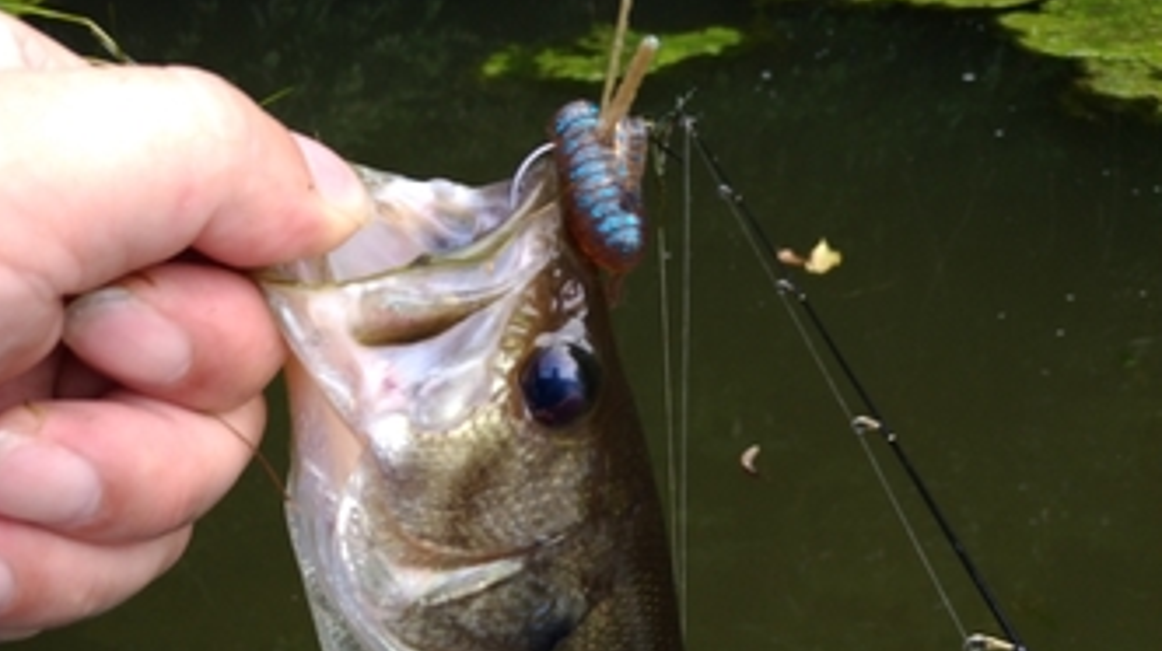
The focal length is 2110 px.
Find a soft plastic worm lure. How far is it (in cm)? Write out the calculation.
Location: (600, 183)
Endpoints: (586, 99), (617, 274)
Size in pixels = √((617 − 586)² + (274 − 99)²) = 178 px
Real size ≈ 3.6 cm
Distance from the camera = focal length × real size ÷ size in pixels = 2110 × 3.6 ÷ 178 = 42.7 cm
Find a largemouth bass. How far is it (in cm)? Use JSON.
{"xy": [498, 638], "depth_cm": 44.6}
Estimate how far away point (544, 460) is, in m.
0.44
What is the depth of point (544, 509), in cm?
44.2
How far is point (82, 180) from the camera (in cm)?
39.9
